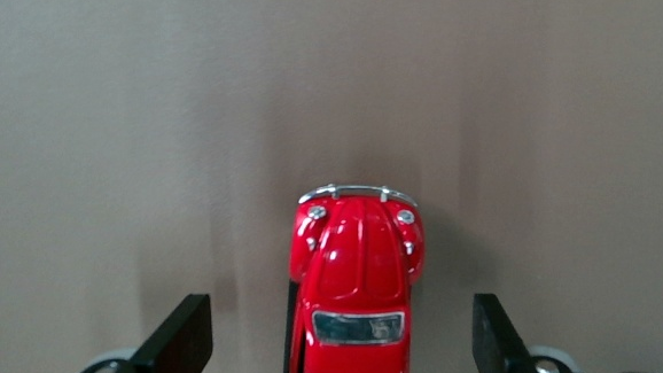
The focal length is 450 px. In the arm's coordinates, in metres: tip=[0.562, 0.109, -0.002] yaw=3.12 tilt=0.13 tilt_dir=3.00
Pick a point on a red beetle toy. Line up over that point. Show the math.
Red beetle toy: at (350, 309)
Spot straight below the gripper: (342, 304)
Offset right in the image: about 0.001 m
Offset up in the image: about 0.016 m
Image right, in the arm's axes = (cos(yaw), sin(yaw)) = (cos(3.12), sin(3.12)) = (-1.000, 0.022)
Image up, in the arm's axes = (-sin(yaw), cos(yaw)) = (-0.022, -1.000)
Move = offset right * image right + offset up * image up = 0.001 * (-1.000, 0.022) + 0.016 * (-0.022, -1.000) = (-0.001, -0.016) m
New position = tip + move = (0.562, 0.109) + (-0.001, -0.016) = (0.561, 0.093) m
Distance to move = sqrt((-0.001)^2 + (-0.016)^2) = 0.016 m
Already lined up (within 0.02 m)? 0.016 < 0.02, so yes
